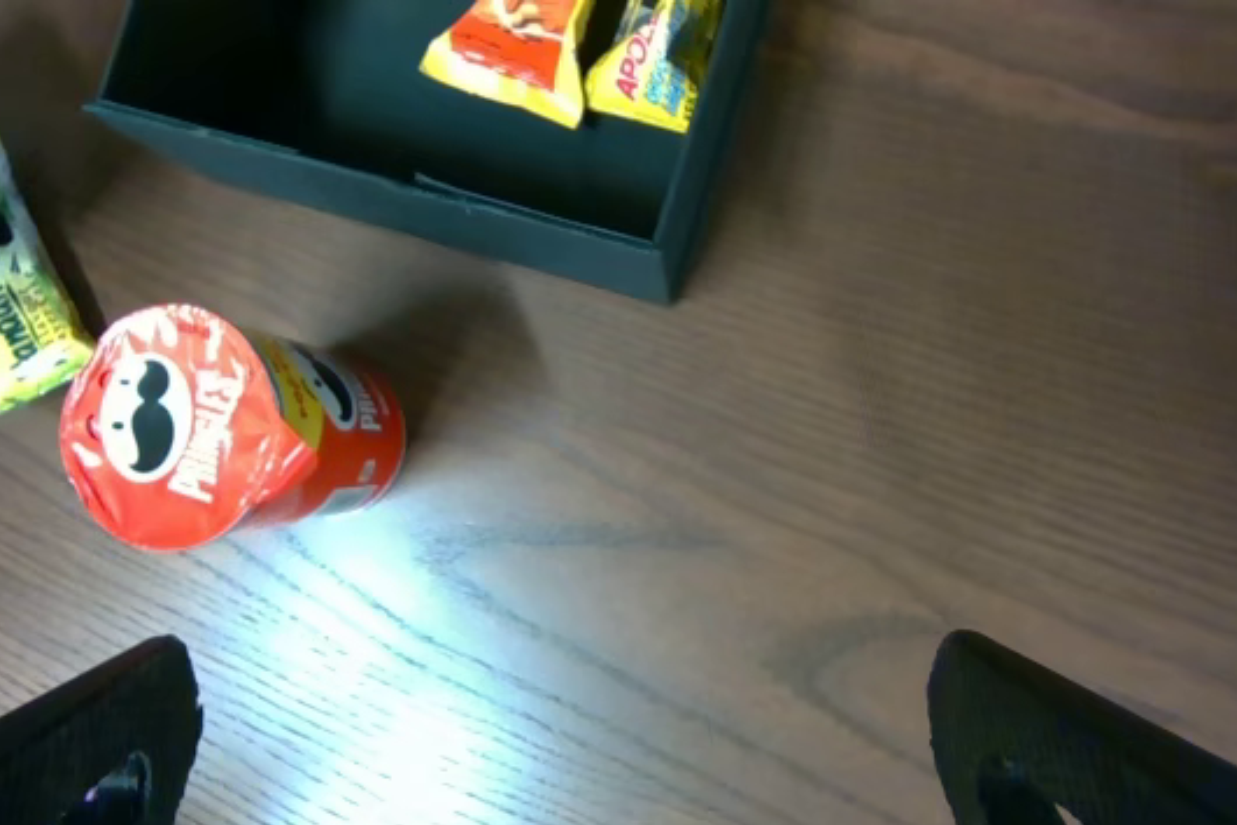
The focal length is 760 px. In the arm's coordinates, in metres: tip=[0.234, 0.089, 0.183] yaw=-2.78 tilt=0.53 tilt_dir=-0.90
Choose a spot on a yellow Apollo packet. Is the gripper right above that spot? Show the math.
Yellow Apollo packet: pixel (499, 57)
Going straight down, the gripper lands at: (645, 547)
Gap right in the image: about -0.050 m
Gap up in the image: about 0.181 m
Image right, in the arm's axes = (cos(yaw), sin(yaw)) = (cos(-2.78), sin(-2.78)) = (-0.935, -0.354)
Image up, in the arm's axes = (-sin(yaw), cos(yaw)) = (0.354, -0.935)
Move = gap right * image right + gap up * image up = -0.050 * (-0.935, -0.354) + 0.181 * (0.354, -0.935) = (0.111, -0.152) m
Target = tip + move = (0.234, 0.089) + (0.111, -0.152) = (0.345, -0.063) m
Length of the move = sqrt(0.111^2 + (-0.152)^2) = 0.188 m
Lined up (within 0.02 m)? 0.188 >= 0.02, so no
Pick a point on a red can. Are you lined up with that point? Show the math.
Red can: pixel (229, 429)
Going straight down, the gripper lands at: (645, 547)
Gap right in the image: about -0.110 m
Gap up in the image: about 0.040 m
Image right, in the arm's axes = (cos(yaw), sin(yaw)) = (cos(-2.78), sin(-2.78)) = (-0.935, -0.354)
Image up, in the arm's axes = (-sin(yaw), cos(yaw)) = (0.354, -0.935)
Move = gap right * image right + gap up * image up = -0.110 * (-0.935, -0.354) + 0.040 * (0.354, -0.935) = (0.117, 0.002) m
Target = tip + move = (0.234, 0.089) + (0.117, 0.002) = (0.351, 0.091) m
Length of the move = sqrt(0.117^2 + 0.002^2) = 0.117 m
Lined up (within 0.02 m)? 0.117 >= 0.02, so no
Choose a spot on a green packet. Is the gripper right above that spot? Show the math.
Green packet: pixel (33, 346)
Going straight down, the gripper lands at: (645, 547)
Gap right in the image: about -0.256 m
Gap up in the image: about 0.081 m
Image right, in the arm's axes = (cos(yaw), sin(yaw)) = (cos(-2.78), sin(-2.78)) = (-0.935, -0.354)
Image up, in the arm's axes = (-sin(yaw), cos(yaw)) = (0.354, -0.935)
Move = gap right * image right + gap up * image up = -0.256 * (-0.935, -0.354) + 0.081 * (0.354, -0.935) = (0.268, 0.015) m
Target = tip + move = (0.234, 0.089) + (0.268, 0.015) = (0.502, 0.104) m
Length of the move = sqrt(0.268^2 + 0.015^2) = 0.268 m
Lined up (within 0.02 m)? 0.268 >= 0.02, so no
